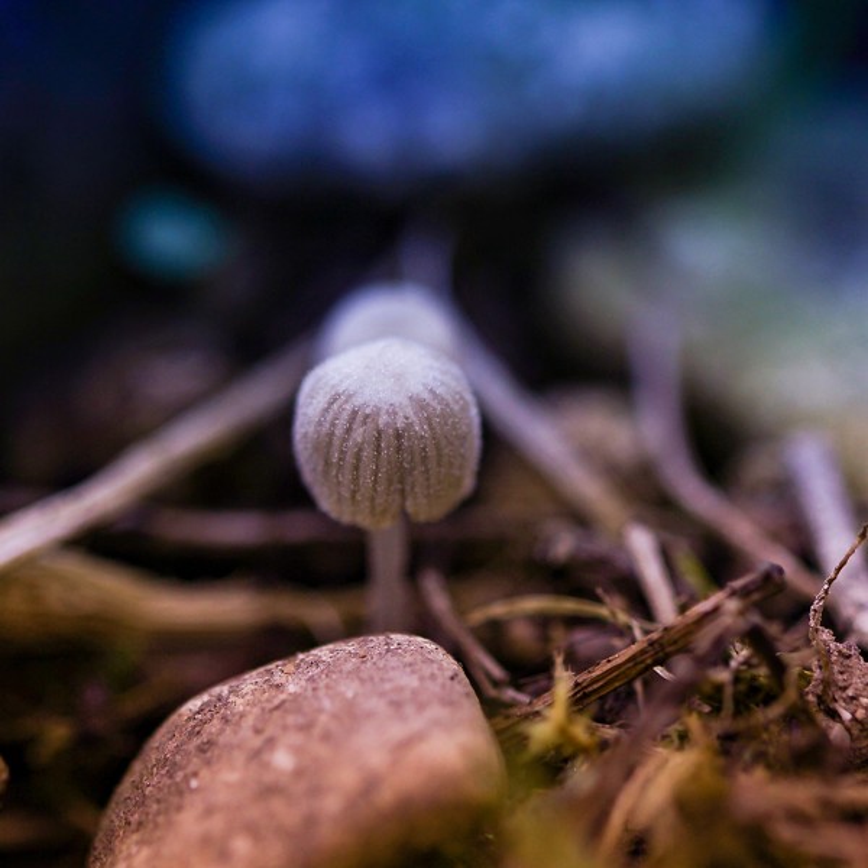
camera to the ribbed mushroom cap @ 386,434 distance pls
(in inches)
2.3 inches.
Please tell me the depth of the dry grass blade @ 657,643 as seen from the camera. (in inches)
2.1 inches.
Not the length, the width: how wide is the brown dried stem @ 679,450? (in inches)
0.1 inches.
